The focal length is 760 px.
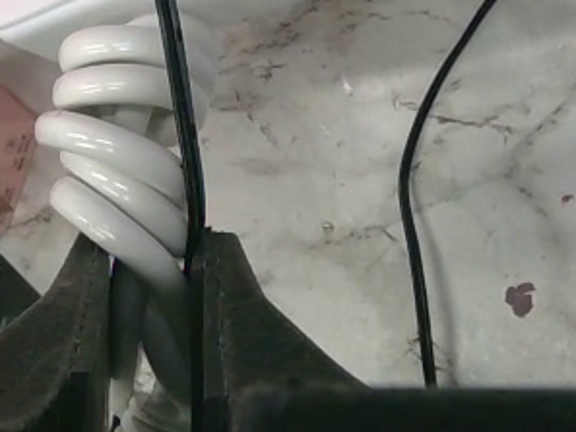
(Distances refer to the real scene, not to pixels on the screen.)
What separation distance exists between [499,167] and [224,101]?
0.095 m

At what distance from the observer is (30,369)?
0.083 meters

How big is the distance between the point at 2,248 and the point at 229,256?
243 mm

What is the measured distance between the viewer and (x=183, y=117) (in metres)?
0.126

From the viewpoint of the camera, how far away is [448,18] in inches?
8.38

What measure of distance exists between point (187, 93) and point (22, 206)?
226mm

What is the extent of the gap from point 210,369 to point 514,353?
15.3cm

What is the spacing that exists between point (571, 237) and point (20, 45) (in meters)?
0.145

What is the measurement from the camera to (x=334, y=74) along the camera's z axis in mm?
235

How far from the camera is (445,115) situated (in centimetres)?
21.8

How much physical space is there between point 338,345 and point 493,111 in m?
0.089

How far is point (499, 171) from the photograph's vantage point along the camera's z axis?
8.38 inches

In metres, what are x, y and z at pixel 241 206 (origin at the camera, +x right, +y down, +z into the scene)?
(-0.016, -0.004, 0.262)

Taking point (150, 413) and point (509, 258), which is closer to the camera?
point (150, 413)

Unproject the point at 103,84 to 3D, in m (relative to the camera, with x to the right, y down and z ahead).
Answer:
(-0.031, -0.023, 0.126)

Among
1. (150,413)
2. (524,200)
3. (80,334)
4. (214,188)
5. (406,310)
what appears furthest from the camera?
(214,188)

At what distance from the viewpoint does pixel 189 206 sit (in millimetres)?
131

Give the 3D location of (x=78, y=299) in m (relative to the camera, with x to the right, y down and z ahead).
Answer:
(-0.029, 0.012, 0.106)

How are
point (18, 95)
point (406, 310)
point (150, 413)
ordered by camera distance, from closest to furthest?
point (150, 413) < point (406, 310) < point (18, 95)

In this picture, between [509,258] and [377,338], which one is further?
[377,338]

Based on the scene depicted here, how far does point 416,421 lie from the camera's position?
35mm

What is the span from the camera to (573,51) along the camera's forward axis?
198 mm

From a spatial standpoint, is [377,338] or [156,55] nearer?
[156,55]
